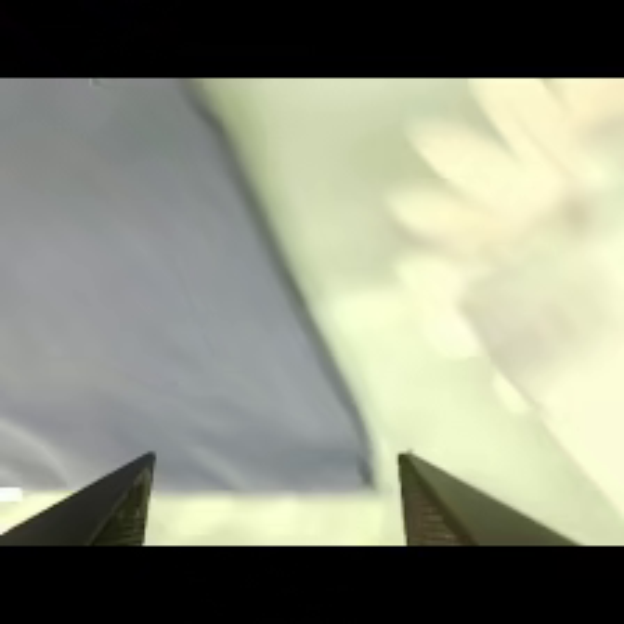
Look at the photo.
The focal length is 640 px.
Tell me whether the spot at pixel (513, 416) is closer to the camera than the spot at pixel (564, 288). No
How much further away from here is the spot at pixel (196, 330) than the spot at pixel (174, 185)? Around 34 millimeters
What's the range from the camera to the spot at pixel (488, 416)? Around 216 millimeters
